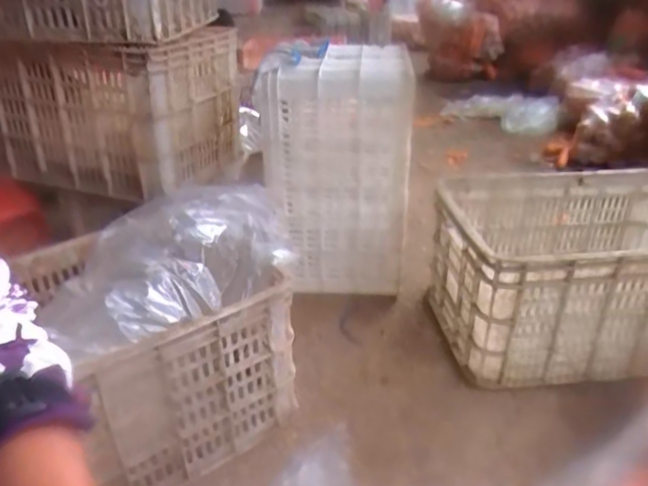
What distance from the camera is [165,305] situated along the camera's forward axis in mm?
709

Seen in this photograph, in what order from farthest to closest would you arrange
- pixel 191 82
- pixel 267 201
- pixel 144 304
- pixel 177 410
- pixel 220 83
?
pixel 220 83 → pixel 191 82 → pixel 267 201 → pixel 177 410 → pixel 144 304

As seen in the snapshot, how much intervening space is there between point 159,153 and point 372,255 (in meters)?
0.48

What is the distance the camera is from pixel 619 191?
1.16 meters

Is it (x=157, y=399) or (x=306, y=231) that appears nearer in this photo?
(x=157, y=399)

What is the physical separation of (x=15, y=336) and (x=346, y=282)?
94.1 centimetres

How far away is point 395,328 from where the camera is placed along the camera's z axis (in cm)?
114.9

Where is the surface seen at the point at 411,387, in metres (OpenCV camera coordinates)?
(0.166, 0.273, 1.027)

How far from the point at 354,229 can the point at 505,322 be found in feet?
1.40

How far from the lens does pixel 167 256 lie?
79.0 cm

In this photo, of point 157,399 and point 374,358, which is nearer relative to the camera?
point 157,399

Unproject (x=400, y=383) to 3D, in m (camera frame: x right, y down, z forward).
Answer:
(0.147, 0.269, 1.036)

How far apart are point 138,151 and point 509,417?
0.84 meters

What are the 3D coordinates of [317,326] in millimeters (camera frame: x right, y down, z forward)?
(-13, 180, 1174)

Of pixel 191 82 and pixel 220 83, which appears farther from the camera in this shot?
pixel 220 83

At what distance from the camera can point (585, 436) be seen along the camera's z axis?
0.88 metres

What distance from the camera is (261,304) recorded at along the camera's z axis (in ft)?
2.63

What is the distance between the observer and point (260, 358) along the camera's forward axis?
0.82 metres

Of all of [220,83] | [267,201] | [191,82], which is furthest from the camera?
[220,83]

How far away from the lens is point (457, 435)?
3.079 feet

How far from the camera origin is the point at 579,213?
3.942 feet

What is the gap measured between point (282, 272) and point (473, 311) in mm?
320

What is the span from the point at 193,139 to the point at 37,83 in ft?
1.04
